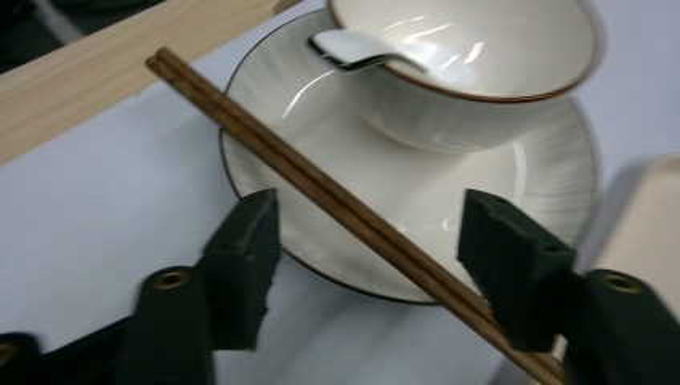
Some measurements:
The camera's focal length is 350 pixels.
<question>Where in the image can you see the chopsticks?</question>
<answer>321,186</answer>
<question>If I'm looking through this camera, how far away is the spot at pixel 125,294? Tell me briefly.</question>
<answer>The spot at pixel 125,294 sits about 153 millimeters away.</answer>
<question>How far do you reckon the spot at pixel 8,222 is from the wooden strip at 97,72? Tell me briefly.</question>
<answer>Estimated: 114 millimeters.</answer>
